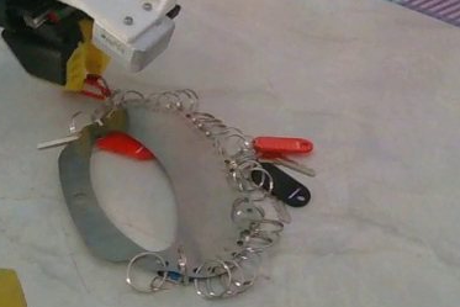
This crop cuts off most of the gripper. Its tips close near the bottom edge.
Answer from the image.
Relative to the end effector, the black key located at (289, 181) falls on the right.
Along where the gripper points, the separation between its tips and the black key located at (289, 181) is 22.9 cm.
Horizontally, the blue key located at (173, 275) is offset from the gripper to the left.
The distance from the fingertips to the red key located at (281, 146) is 28.4 cm.
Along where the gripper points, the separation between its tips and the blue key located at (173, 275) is 15.1 cm.
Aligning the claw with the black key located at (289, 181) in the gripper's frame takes 2.0 cm to the right and 13.2 cm down.
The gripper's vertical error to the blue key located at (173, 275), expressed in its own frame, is 14.7 cm down.
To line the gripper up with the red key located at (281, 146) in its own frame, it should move 1.5 cm to the right and 11.9 cm down.
